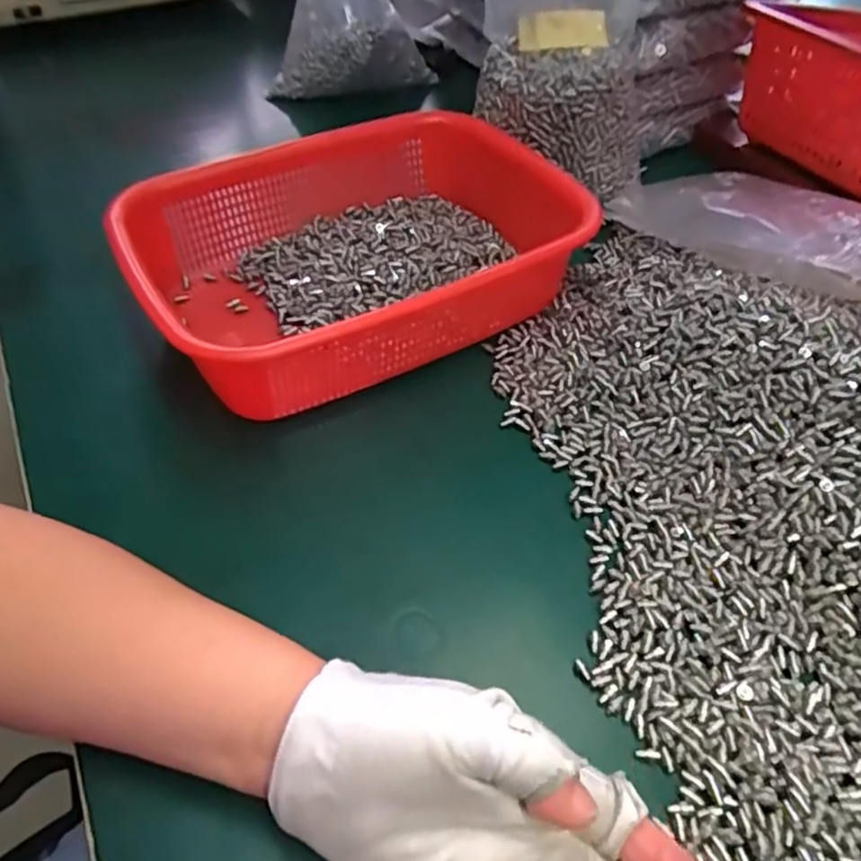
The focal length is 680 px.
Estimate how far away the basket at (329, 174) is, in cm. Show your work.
Opposite edges: (155, 326), (581, 183)
Actual size ≈ 30.4 cm
Size in pixels = √((581 - 155)² + (326 - 183)²) = 449 px
Depth = focal length × actual size / size in pixels = 680 × 30.4 / 449 = 46.0 cm
